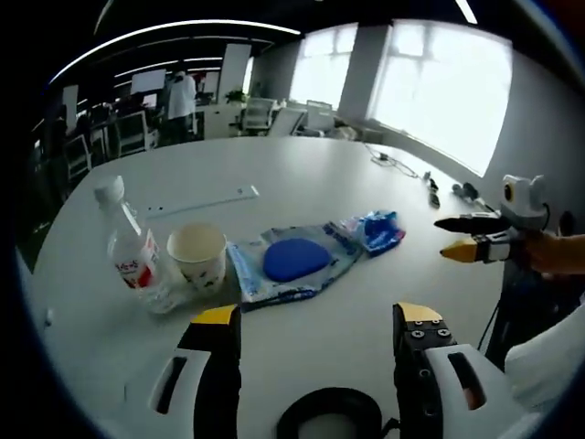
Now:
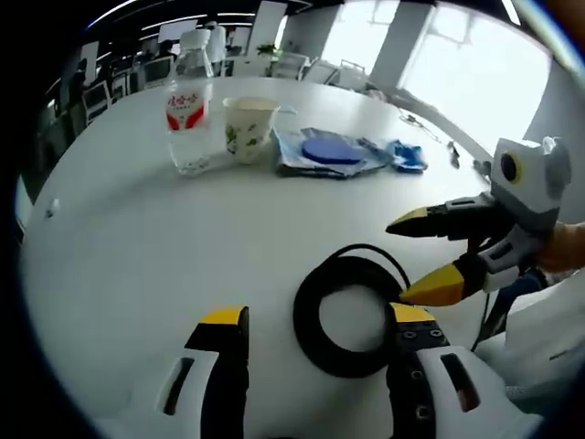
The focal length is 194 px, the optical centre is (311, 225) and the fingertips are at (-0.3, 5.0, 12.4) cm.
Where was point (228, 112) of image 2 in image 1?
[176, 261]
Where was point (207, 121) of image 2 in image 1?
[159, 272]
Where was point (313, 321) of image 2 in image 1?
out of view
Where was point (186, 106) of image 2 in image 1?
[132, 271]
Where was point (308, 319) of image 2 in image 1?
out of view
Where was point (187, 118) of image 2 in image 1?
[138, 280]
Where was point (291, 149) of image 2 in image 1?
[252, 270]
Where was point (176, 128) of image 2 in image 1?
[133, 286]
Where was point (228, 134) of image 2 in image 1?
[185, 276]
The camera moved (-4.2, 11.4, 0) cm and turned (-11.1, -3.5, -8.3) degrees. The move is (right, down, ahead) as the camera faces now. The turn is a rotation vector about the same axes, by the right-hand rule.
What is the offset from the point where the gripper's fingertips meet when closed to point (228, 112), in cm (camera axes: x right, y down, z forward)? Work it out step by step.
Same point in image 1: (176, 261)
Lens distortion: too large to triangulate
Depth by eye ~ 18.1 cm
Right of the camera ~ -9.6 cm
Down from the camera ~ -12.9 cm
Offset = (right, down, depth) - fingertips = (-9.6, -12.9, 18.1) - (-0.3, 5.0, 12.4) = (-9.3, -17.9, 5.7) cm
Is that point where the fingertips would close? no
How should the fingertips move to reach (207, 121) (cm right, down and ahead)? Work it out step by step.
Same point in image 1: (159, 272)
Lens distortion: too large to triangulate
Depth by eye ~ 17.1 cm
Right of the camera ~ -11.5 cm
Down from the camera ~ -11.6 cm
Offset = (right, down, depth) - fingertips = (-11.5, -11.6, 17.1) - (-0.3, 5.0, 12.4) = (-11.2, -16.6, 4.7) cm
Is that point where the fingertips would close? no
